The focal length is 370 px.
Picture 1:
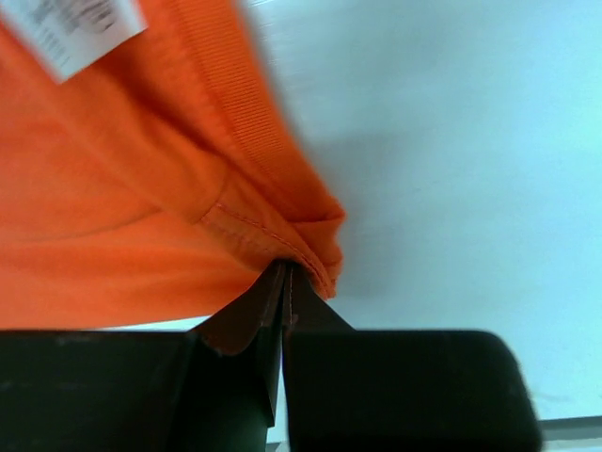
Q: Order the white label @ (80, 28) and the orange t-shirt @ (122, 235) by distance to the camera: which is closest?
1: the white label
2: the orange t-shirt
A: 1
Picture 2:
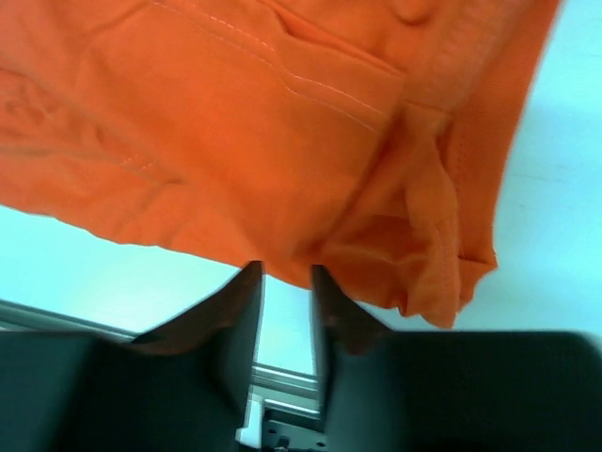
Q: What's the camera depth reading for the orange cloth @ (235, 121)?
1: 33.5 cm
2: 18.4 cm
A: 2
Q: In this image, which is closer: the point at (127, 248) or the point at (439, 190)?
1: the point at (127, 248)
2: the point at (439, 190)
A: 2
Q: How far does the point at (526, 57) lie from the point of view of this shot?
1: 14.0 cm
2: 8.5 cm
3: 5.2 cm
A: 1
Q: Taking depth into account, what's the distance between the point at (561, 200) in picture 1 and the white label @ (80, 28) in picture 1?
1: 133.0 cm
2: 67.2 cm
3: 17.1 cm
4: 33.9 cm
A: 3
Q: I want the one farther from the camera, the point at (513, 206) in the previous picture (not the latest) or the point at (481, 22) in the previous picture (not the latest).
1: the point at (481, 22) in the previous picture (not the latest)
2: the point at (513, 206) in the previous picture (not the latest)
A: 2
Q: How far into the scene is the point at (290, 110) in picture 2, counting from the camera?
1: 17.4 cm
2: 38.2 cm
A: 1
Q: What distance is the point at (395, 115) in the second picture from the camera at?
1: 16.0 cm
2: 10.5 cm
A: 1
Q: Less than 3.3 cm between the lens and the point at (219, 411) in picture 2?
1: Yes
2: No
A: 2
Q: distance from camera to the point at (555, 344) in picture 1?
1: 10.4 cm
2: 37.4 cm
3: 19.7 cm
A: 3
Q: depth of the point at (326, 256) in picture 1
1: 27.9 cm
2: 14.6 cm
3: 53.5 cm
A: 2
